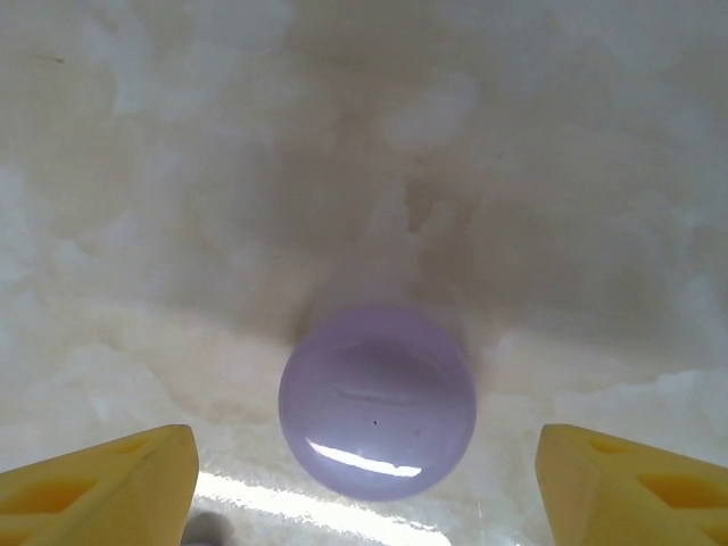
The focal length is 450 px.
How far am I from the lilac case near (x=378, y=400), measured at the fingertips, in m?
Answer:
0.013 metres
